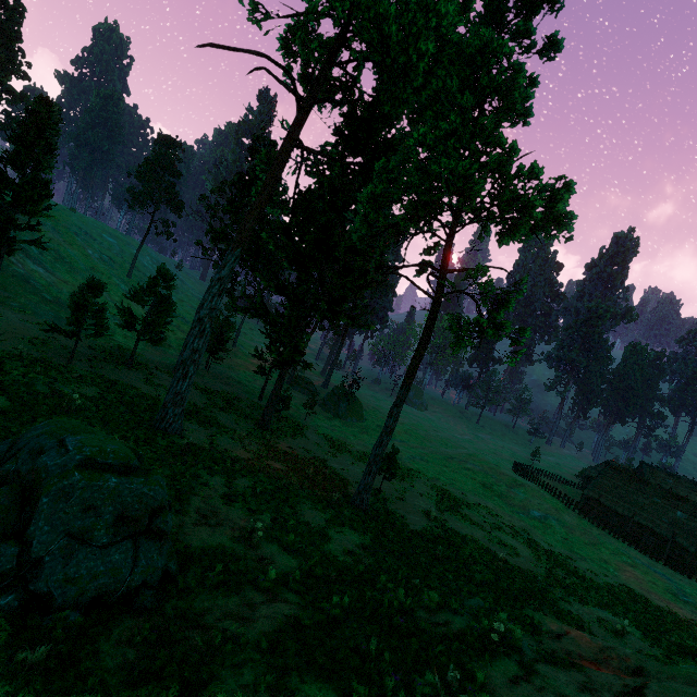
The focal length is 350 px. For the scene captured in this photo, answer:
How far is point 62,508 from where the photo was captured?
6.66 metres

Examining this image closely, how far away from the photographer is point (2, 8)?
42.2 meters

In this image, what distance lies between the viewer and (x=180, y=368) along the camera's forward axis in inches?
746

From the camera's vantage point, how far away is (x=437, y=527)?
22.9 m

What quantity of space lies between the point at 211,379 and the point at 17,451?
100 ft

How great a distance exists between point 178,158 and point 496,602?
69432mm

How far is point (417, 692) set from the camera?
21.4 ft

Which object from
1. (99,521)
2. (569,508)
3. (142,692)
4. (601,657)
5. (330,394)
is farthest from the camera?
(330,394)

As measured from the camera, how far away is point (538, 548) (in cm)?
2770

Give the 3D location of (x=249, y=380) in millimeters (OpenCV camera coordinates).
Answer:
(-13849, 4514, 48969)

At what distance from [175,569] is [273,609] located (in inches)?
102

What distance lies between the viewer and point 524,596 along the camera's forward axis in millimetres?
15219

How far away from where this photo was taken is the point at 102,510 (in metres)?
7.04

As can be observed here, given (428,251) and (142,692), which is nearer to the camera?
(142,692)

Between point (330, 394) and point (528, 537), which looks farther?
point (330, 394)

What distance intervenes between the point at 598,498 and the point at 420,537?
42.6 m

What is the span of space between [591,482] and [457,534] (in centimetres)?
3906

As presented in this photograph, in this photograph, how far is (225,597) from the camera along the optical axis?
812cm

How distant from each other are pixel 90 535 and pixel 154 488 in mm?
1333

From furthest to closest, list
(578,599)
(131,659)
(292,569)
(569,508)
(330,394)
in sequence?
(330,394)
(569,508)
(578,599)
(292,569)
(131,659)

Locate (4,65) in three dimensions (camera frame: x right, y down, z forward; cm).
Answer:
(-3996, -3287, 4053)

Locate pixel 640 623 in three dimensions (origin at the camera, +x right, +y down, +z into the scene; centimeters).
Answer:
(1493, 1404, 1780)

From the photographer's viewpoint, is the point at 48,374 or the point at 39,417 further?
the point at 48,374
